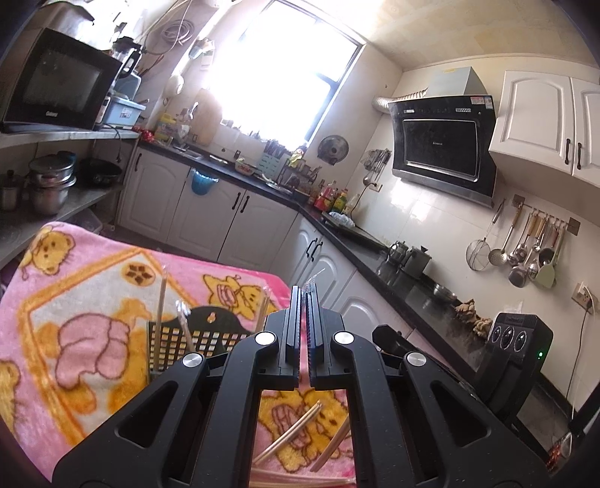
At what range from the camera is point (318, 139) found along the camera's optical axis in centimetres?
204.3

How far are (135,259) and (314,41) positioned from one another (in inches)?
99.63

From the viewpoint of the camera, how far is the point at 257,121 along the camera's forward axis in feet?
6.297

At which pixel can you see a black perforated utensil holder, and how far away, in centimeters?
(197, 340), 28.4 centimeters

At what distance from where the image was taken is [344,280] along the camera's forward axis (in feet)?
3.303

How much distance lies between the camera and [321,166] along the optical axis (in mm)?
2128

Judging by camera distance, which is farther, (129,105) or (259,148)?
(259,148)

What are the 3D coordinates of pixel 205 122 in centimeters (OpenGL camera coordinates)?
(-79.7, 99.4, -166.8)

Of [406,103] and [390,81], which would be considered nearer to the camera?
[406,103]

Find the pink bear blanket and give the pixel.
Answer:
(86, 299)

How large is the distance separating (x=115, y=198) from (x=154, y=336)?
148.3 centimetres

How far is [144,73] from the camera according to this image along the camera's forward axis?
42.68 inches

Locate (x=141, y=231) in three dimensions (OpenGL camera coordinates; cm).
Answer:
(-112.9, 6.1, -137.9)

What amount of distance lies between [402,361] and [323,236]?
4.025 ft

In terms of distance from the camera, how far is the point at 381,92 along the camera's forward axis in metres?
2.028

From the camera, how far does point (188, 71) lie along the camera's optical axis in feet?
4.714

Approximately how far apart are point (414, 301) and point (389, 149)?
1.599 meters

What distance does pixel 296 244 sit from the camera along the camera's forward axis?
155.4 cm

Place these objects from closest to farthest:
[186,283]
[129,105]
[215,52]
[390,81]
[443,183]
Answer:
[186,283] → [129,105] → [443,183] → [215,52] → [390,81]
